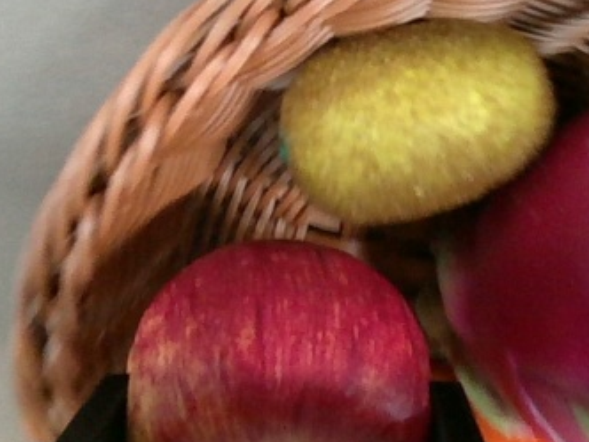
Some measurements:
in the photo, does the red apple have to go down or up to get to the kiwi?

Up.

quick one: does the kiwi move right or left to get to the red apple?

Left.

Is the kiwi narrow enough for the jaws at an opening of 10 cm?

Yes.

